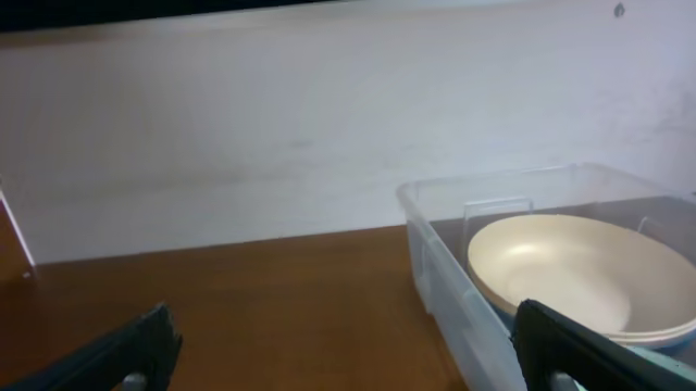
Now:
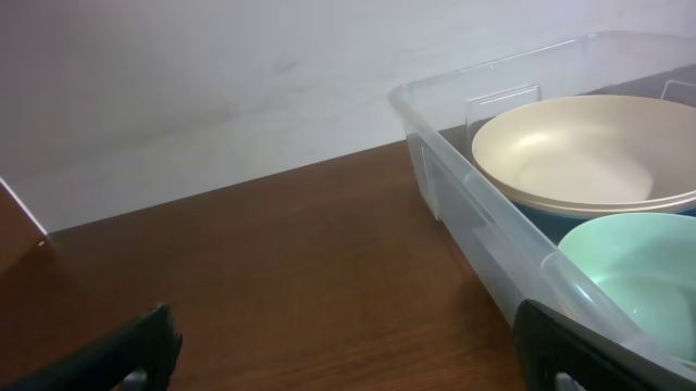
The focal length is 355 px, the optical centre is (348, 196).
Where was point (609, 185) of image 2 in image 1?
[591, 305]
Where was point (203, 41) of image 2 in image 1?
[232, 111]
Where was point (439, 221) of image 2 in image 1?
[430, 314]
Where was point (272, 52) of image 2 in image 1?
[293, 129]
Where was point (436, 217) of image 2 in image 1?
[427, 310]
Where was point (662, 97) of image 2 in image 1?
[639, 230]
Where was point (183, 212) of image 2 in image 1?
[177, 264]
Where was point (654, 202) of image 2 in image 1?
[631, 335]
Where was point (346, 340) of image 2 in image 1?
out of view
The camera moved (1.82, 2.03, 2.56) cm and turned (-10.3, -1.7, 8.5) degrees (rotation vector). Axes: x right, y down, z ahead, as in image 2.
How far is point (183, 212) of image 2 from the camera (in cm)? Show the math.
In image 1: (177, 264)
Lens distortion: small
Without the rotation = (177, 264) rotated by (10.3, 1.7, -8.5) degrees = (200, 222)
Disparity in x = 200 - 183 = 17 px
Pixels from centre = 200 - 348 = -148 px
Depth = (focal length × move right - pixels from centre × move ahead) / disparity = (355 × 1.82 - (-148) × 2.56) / 17 = (646.1 - (-378.88)) / 17 = 1024.98 / 17 = 60.3 cm
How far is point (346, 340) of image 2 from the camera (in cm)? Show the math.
In image 1: out of view, so can't triangulate
Depth ≈ 29.8 cm
